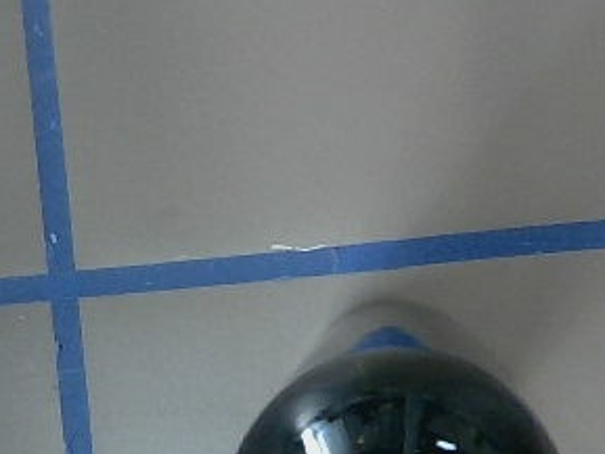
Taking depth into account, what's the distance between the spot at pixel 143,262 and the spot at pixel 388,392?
About 177 millimeters
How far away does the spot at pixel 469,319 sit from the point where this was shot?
About 341 millimeters
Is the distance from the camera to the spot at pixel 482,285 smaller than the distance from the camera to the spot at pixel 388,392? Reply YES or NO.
NO
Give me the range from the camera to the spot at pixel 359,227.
About 345 millimeters
